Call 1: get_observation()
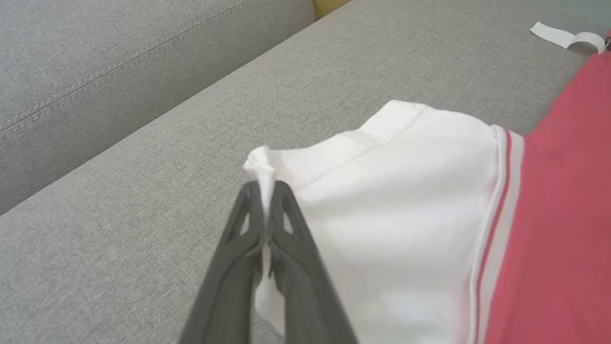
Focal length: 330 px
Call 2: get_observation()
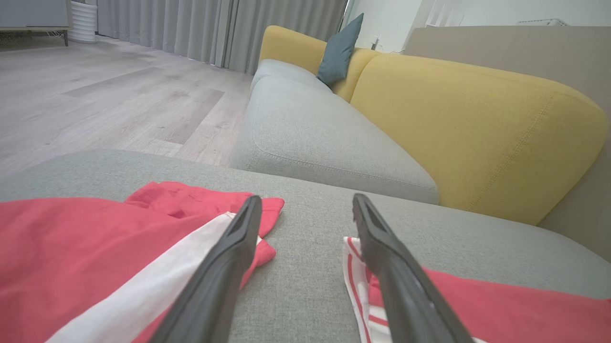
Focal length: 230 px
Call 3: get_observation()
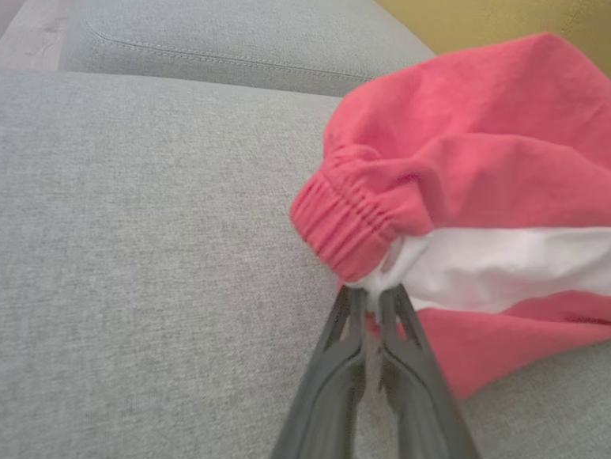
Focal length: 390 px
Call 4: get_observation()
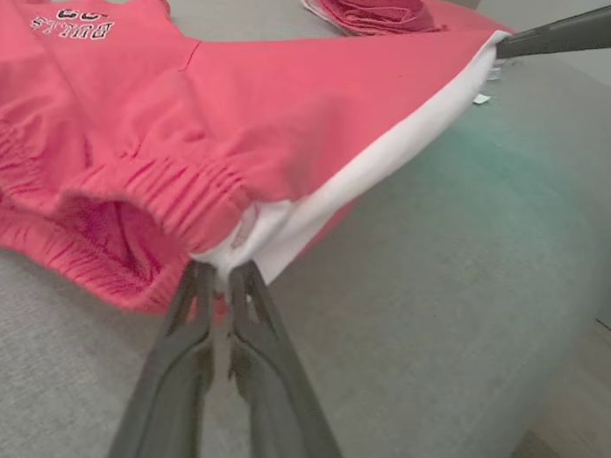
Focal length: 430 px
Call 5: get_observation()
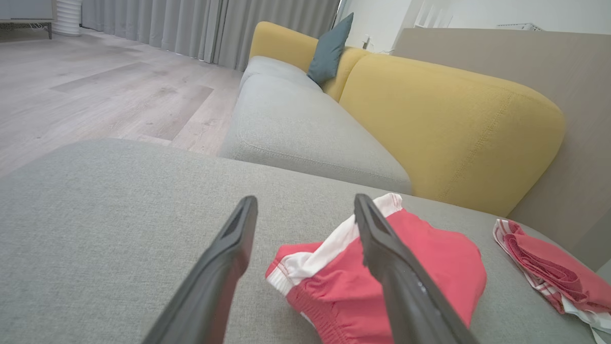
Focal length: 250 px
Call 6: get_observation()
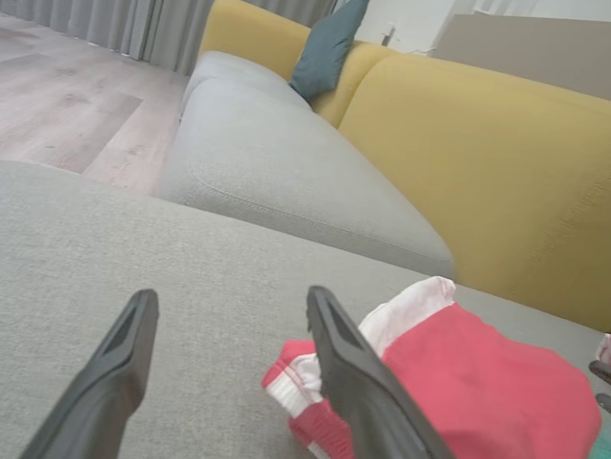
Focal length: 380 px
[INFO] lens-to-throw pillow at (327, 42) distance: 187 centimetres
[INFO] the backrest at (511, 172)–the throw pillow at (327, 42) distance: 133 centimetres
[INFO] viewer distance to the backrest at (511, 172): 81 centimetres
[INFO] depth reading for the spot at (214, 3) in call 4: 40 centimetres
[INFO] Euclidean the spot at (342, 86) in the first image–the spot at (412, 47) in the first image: 8 centimetres
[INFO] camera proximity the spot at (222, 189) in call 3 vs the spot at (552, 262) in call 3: The spot at (552, 262) in call 3
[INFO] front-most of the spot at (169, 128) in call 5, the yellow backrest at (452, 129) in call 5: The yellow backrest at (452, 129) in call 5
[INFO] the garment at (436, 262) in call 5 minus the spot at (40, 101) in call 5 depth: -84 centimetres
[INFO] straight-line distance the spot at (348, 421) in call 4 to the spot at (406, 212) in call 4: 13 centimetres
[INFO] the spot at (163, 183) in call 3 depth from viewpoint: 21 centimetres
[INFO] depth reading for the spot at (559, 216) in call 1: 19 centimetres
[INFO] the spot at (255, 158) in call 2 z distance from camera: 52 centimetres
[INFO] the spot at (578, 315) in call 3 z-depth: 14 centimetres
